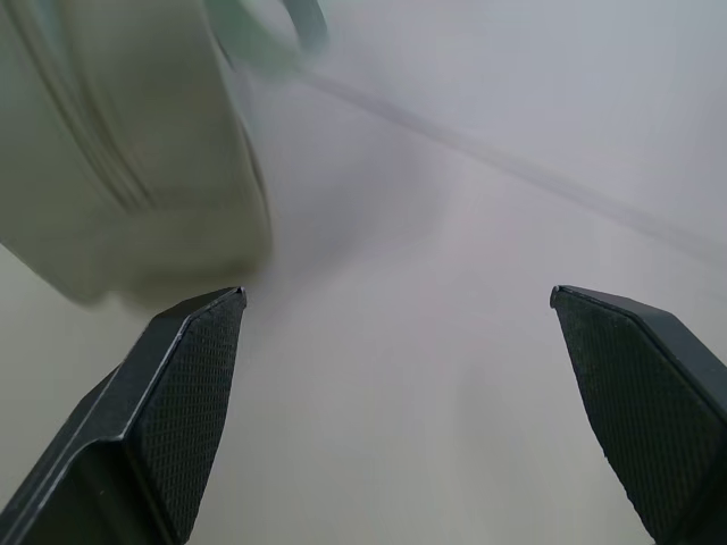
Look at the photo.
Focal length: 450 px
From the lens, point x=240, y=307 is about 102mm away.
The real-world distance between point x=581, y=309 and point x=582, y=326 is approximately 3mm.
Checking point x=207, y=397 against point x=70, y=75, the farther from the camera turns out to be point x=70, y=75.
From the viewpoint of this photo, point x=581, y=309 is 90mm away.
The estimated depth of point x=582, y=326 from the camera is 90mm.
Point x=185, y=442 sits 67mm from the camera.
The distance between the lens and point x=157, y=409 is 61mm.
